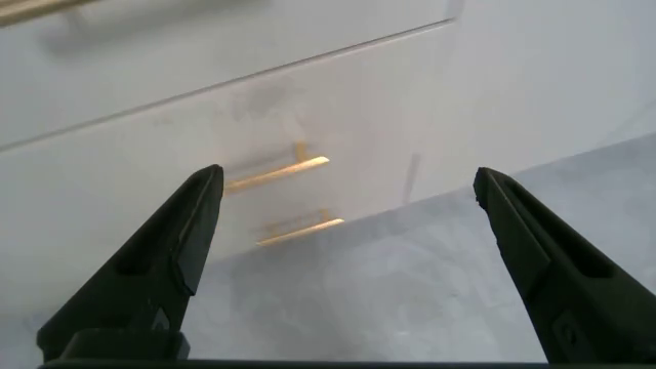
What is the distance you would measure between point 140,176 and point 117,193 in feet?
0.135

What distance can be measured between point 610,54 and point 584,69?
3.1cm

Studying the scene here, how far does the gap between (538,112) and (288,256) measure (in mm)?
569

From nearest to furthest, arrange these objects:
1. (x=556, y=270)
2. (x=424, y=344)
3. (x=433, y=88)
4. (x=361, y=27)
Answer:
(x=556, y=270) < (x=361, y=27) < (x=433, y=88) < (x=424, y=344)

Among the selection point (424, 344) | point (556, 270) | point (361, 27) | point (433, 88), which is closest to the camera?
point (556, 270)

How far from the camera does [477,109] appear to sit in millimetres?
450

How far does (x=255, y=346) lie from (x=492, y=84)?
0.671m

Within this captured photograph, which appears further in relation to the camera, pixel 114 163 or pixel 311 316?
pixel 311 316

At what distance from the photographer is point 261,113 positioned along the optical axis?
33.3 centimetres

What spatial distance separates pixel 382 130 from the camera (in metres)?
0.428

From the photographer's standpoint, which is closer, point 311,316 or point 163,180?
point 163,180

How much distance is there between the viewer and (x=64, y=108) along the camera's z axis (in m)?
0.259

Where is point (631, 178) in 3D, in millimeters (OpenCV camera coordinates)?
(701, -11, 762)

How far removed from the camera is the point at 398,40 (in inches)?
12.00

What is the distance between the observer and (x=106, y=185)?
0.358 m

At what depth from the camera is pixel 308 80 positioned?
1.027ft

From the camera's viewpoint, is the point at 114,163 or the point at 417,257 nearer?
the point at 114,163

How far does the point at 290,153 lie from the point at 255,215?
178mm

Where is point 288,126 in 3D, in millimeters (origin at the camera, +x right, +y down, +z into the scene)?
(-41, -62, 363)

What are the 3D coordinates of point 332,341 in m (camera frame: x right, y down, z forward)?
(0.013, 0.344, 0.723)

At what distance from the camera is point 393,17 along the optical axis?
282 millimetres

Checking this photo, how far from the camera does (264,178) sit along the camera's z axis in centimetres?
42.5

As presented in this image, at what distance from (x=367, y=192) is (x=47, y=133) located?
44.3 centimetres
